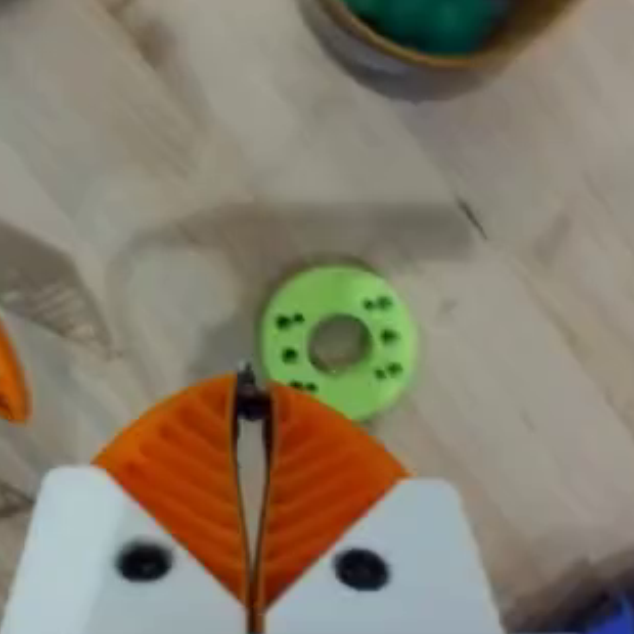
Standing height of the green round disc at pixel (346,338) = 0.021 m
